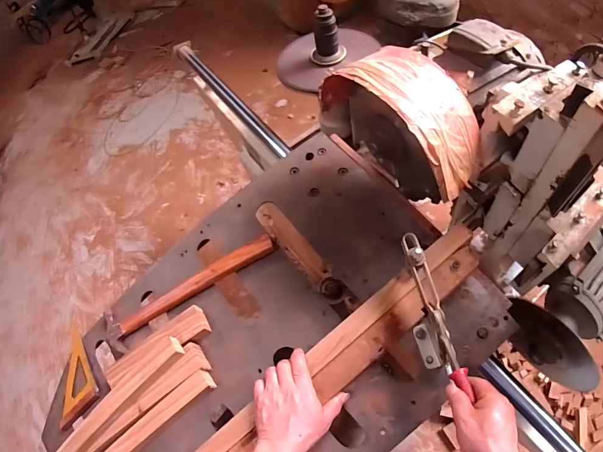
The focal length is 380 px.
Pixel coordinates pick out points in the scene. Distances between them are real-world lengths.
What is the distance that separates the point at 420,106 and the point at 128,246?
1.595 metres

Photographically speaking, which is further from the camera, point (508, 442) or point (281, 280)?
point (281, 280)

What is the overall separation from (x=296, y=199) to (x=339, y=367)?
0.307 metres

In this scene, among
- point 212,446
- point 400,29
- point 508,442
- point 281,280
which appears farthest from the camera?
point 400,29

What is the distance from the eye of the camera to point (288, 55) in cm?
80.7

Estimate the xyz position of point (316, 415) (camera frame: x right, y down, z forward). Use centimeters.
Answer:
(1.0, 24.7, 45.4)

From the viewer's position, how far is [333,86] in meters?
0.560

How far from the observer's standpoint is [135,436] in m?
0.517

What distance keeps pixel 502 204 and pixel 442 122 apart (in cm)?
30.3

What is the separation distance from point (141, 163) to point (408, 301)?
5.833 ft

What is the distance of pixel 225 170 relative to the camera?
68.90 inches

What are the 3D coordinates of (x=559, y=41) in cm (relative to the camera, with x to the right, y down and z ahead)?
(108.1, -90.9, 127.7)

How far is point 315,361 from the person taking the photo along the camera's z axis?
49.7 centimetres

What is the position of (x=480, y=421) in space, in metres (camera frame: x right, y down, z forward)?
(0.185, 0.210, 0.330)

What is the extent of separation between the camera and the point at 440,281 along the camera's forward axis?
52.1 cm

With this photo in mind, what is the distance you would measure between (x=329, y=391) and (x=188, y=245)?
369 mm

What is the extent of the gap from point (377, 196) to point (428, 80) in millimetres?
248

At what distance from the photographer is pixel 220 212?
2.296ft

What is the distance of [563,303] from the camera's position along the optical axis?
53.7 cm

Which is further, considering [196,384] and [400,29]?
[400,29]

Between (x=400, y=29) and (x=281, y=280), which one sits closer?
(x=281, y=280)

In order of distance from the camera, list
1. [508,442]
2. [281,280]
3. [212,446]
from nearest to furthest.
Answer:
[508,442], [212,446], [281,280]

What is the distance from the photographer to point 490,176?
55.7 cm
